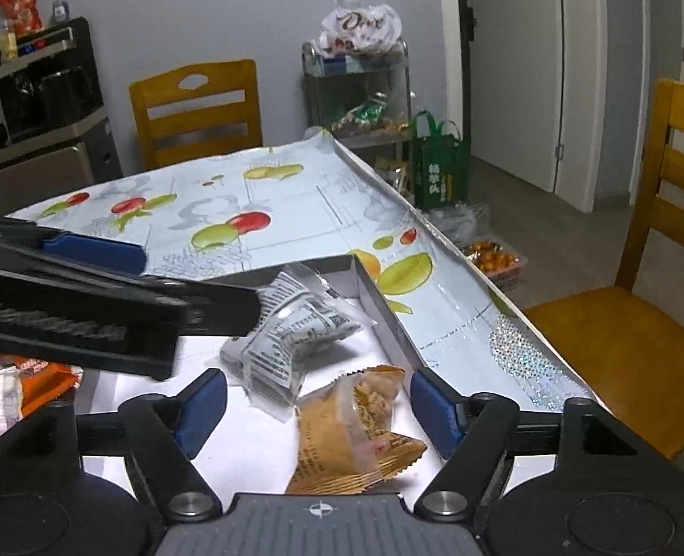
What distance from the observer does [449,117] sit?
5.474 ft

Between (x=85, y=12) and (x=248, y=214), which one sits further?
(x=85, y=12)

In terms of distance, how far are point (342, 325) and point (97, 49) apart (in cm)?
150.2

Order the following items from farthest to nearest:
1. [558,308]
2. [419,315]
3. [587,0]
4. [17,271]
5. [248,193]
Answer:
[587,0] → [558,308] → [248,193] → [419,315] → [17,271]

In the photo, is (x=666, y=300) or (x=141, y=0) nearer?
(x=141, y=0)

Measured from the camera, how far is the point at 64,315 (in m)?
0.084

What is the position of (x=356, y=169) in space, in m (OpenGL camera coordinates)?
(0.018, 0.134, -0.526)

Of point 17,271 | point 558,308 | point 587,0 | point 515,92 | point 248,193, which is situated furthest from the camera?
point 515,92

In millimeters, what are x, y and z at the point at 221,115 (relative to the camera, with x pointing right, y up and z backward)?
(-387, 530, -1291)

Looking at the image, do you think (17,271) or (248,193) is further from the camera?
(248,193)

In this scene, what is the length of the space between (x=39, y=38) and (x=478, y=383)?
162.5 centimetres

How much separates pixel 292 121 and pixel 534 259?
1166 mm

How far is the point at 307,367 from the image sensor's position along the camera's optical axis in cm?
27.0

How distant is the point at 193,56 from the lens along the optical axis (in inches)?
51.02

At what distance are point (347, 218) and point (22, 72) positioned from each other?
139.4 cm

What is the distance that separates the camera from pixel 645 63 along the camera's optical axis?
1703mm

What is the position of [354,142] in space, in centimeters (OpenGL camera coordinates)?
(4.5, 46.1, -141.4)

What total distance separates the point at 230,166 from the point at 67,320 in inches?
24.19

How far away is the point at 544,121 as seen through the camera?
217.8 cm

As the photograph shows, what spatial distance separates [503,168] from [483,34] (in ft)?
2.935

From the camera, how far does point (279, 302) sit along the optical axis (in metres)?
0.276

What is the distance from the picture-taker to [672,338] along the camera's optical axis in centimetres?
68.2

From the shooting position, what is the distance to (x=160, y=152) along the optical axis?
51.69 inches
